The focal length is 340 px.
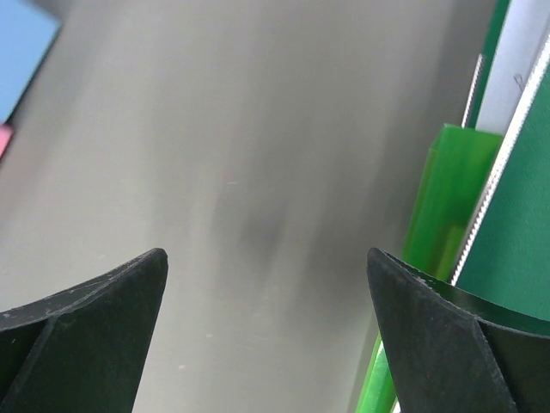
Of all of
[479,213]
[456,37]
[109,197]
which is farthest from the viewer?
[109,197]

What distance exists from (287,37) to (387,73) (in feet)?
0.17

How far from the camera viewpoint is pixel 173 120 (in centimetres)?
18.2

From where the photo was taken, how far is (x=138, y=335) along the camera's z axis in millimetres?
116

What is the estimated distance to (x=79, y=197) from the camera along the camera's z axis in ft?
0.66

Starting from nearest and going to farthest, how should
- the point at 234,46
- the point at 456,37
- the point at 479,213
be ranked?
the point at 479,213 < the point at 456,37 < the point at 234,46

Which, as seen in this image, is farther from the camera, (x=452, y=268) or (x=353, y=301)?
(x=353, y=301)

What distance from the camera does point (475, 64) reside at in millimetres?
148

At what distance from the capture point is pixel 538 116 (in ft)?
0.42

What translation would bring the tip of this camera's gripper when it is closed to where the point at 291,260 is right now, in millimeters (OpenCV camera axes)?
(12, 6, 26)

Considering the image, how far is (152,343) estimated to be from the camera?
0.20 metres

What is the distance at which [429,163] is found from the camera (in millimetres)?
145

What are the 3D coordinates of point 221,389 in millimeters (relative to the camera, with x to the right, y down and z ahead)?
(-31, 103, 191)

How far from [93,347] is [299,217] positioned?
0.11 metres

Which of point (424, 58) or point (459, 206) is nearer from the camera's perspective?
point (459, 206)

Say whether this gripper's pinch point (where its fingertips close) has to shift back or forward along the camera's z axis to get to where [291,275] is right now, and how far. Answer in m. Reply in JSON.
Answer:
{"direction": "forward", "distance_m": 0.027}

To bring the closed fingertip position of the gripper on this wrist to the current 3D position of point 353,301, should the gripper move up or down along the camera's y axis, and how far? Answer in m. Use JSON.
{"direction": "down", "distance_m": 0.027}

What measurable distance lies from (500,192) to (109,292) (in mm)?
143

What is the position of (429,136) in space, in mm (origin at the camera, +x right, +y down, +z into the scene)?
(72, -34, 155)

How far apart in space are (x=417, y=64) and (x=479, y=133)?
0.05m

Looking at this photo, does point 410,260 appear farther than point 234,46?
No

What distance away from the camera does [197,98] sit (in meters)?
0.18

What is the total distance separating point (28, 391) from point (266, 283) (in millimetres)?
123

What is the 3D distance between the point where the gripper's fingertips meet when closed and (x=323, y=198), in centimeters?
4.3

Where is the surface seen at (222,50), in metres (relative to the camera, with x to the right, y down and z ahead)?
(-0.027, -0.082, 0.173)

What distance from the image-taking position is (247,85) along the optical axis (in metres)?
0.17

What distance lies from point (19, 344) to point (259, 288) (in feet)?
0.41
